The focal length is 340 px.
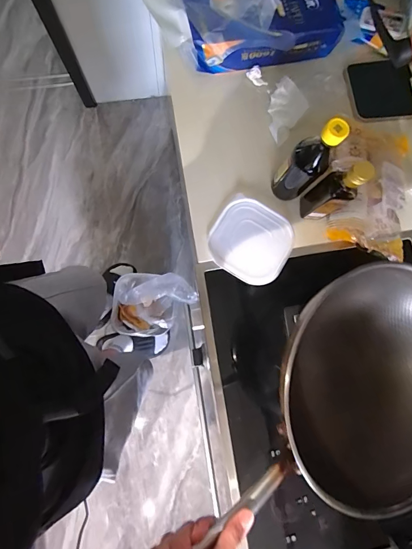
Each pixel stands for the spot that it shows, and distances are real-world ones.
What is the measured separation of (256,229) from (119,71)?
118.6 cm

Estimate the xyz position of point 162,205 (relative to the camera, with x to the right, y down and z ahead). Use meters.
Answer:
(-0.197, -0.318, 1.505)

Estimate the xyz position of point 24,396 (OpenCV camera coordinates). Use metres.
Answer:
(-0.198, 0.130, 0.388)

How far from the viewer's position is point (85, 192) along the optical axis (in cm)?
150.7

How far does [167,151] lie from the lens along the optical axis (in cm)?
155.6

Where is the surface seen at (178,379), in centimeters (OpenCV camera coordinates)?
(-11.3, 43.2, 148.1)

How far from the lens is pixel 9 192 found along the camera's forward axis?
4.966 feet

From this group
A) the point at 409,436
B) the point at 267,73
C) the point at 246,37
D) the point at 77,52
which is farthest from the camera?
the point at 77,52

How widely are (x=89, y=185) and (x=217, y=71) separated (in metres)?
0.99

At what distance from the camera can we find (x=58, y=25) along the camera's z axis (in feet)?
4.04

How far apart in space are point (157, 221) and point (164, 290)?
0.47 metres

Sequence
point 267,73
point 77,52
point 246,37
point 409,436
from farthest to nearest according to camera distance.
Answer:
point 77,52 → point 267,73 → point 246,37 → point 409,436

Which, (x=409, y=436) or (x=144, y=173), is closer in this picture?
(x=409, y=436)

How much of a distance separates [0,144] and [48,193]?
1.263ft

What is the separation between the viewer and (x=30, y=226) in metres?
1.52

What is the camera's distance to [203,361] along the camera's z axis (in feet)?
2.29

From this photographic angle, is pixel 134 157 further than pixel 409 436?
Yes

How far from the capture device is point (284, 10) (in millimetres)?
620

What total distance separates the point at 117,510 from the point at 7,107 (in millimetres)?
1843

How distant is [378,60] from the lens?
27.79 inches

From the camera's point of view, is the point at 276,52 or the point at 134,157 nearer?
the point at 276,52

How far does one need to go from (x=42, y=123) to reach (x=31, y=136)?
88 millimetres

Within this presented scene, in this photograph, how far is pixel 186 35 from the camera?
598 mm
